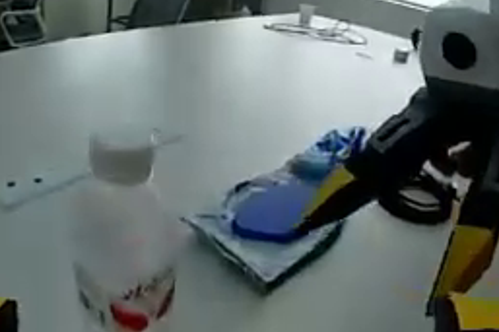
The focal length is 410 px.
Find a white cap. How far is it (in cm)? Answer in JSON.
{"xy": [123, 154], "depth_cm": 18.6}
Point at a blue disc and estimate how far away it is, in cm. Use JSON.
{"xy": [268, 214], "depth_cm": 42.8}
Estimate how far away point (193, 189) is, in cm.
47.8
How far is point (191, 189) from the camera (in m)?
0.48
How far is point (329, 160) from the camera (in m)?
0.52
